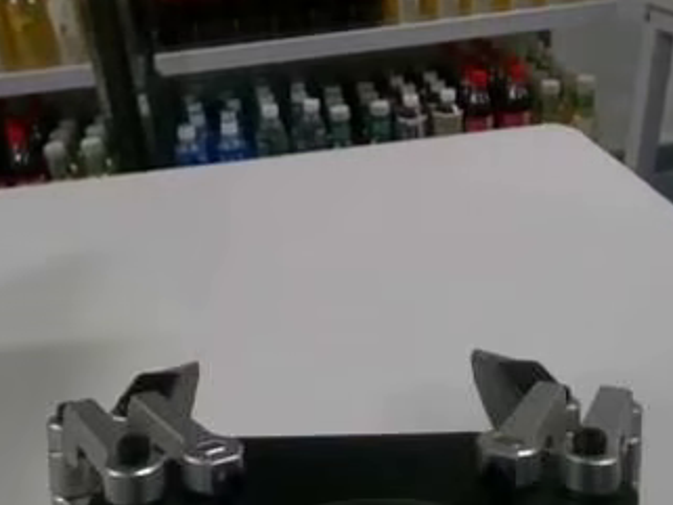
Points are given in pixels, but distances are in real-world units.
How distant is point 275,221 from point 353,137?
0.911m

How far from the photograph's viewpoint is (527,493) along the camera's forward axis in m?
0.156

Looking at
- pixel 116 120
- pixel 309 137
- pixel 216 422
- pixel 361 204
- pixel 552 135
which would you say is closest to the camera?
pixel 216 422

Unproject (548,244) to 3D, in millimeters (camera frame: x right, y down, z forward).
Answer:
(141, -6, 468)

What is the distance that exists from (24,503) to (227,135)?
1.085 m

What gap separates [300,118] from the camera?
1.359m

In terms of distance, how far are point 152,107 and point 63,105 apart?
345 mm

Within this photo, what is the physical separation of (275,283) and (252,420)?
0.120 m

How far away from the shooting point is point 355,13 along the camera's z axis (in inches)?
51.03

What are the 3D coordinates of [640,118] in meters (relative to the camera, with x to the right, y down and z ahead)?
(0.535, -0.237, 1.225)

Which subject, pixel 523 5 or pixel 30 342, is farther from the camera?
pixel 523 5

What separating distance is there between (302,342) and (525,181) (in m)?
0.253

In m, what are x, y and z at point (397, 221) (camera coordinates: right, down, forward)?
(0.044, -0.023, 0.510)

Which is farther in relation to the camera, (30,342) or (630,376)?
(30,342)

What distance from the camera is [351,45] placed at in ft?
4.166

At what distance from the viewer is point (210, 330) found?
41.0cm

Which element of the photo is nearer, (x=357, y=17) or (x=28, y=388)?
(x=28, y=388)

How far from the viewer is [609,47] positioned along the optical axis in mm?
1467

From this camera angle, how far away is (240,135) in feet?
4.446

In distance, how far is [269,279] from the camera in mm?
453

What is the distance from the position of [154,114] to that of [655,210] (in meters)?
0.937

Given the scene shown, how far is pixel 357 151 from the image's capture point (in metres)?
0.621

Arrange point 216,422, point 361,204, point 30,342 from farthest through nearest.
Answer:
point 361,204 > point 30,342 > point 216,422
